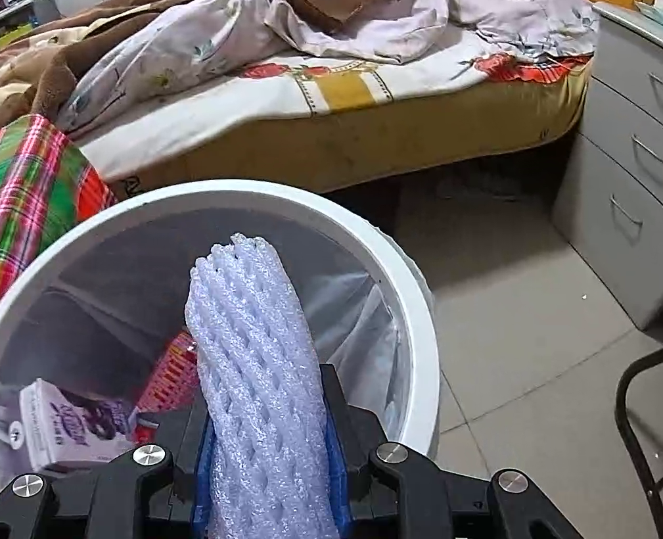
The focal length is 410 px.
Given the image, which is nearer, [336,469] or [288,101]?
[336,469]

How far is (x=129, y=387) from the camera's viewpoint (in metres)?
0.267

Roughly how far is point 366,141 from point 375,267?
490 millimetres

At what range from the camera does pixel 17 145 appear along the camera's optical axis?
33.9 centimetres

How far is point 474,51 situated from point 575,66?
238 mm

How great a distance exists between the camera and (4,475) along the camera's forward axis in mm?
126

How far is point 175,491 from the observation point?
6.5 cm

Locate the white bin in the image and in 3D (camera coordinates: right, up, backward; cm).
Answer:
(411, 303), at (3.5, -1.4, -17.1)

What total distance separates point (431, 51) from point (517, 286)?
512mm

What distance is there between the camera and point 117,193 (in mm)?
543

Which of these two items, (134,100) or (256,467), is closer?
(256,467)

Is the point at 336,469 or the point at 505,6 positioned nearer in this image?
the point at 336,469

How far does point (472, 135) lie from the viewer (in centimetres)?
68.7

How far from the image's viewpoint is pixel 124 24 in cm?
57.0

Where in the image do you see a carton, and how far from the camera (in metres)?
(69, 428), 0.159 metres

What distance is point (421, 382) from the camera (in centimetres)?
14.6

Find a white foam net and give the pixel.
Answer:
(267, 401)

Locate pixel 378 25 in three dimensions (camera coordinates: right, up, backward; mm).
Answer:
(118, 506, -733)

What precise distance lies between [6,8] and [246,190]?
2691 mm

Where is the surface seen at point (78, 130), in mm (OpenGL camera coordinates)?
(-405, 235, -540)
